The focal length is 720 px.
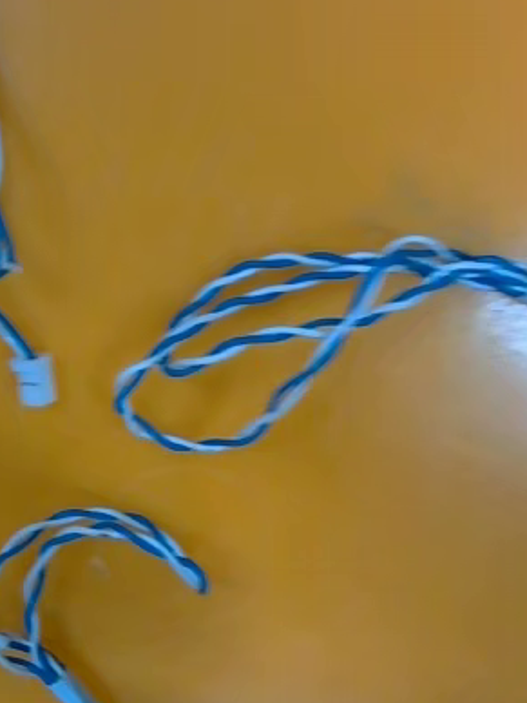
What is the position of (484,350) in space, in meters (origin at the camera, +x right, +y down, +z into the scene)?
(0.038, 0.000, 0.128)

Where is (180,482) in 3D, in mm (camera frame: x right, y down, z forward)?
(-15, 24, 126)

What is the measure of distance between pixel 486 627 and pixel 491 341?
0.188ft

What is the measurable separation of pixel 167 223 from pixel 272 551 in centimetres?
6.2

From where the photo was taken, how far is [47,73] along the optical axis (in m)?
0.111

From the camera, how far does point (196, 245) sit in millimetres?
119

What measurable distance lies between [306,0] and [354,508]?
84mm

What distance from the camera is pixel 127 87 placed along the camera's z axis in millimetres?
113

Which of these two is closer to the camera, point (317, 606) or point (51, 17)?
point (51, 17)

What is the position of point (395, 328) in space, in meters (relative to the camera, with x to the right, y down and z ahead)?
(0.022, -0.003, 0.126)

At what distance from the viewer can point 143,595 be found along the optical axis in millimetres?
129

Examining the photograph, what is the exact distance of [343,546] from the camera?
0.433 feet

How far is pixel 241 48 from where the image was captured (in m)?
0.114

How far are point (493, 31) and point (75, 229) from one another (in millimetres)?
72

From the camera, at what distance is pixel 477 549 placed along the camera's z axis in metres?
0.135

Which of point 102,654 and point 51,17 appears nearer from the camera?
point 51,17

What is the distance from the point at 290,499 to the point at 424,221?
53mm

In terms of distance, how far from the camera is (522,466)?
13.3cm

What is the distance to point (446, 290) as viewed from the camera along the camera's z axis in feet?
0.411

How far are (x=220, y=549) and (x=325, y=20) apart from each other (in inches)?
3.52
